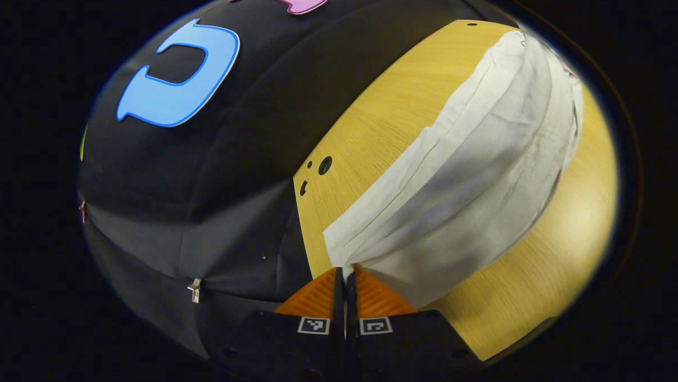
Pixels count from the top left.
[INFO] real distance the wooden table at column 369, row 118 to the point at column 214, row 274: 699 millimetres
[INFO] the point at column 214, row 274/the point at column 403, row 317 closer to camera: the point at column 403, row 317
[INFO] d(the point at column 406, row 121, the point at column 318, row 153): 308 millimetres
